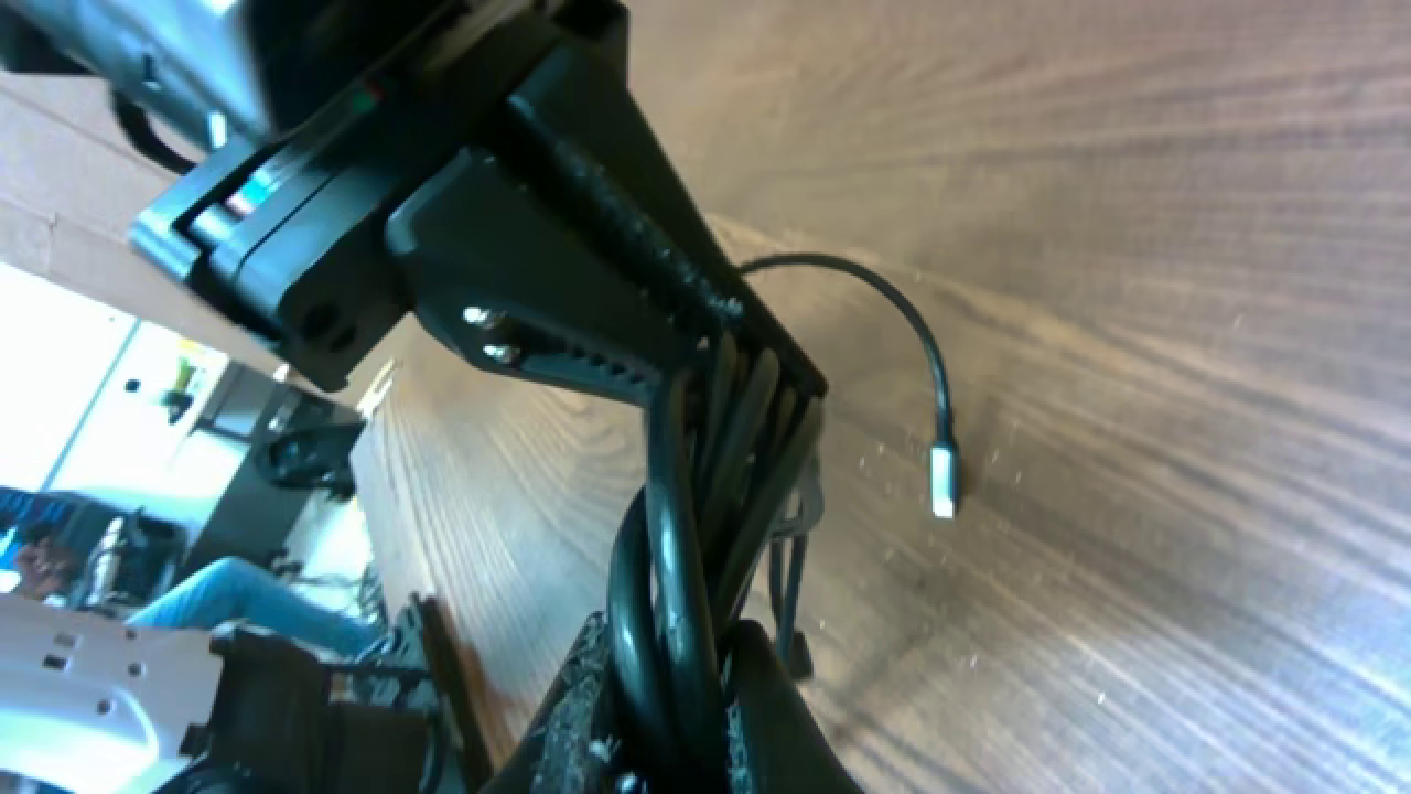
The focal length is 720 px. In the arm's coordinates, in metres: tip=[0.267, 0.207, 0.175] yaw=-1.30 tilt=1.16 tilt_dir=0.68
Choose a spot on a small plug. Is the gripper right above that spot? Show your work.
Small plug: pixel (942, 453)
Spot straight below the gripper: (1125, 763)
Gap right in the picture ~ -0.033 m
Gap up in the picture ~ 0.113 m
Picture right, in the arm's axes = (cos(yaw), sin(yaw)) = (cos(-1.30), sin(-1.30)) = (0.267, -0.964)
Picture up, in the arm's axes = (-sin(yaw), cos(yaw)) = (0.964, 0.267)
Move = gap right * picture right + gap up * picture up = -0.033 * (0.267, -0.964) + 0.113 * (0.964, 0.267) = (0.100, 0.062) m
New position = tip + move = (0.267, 0.207) + (0.100, 0.062) = (0.367, 0.269) m
Distance to move = sqrt(0.100**2 + 0.062**2) = 0.118 m
Lined up (within 0.02 m)? 0.118 >= 0.02, so no
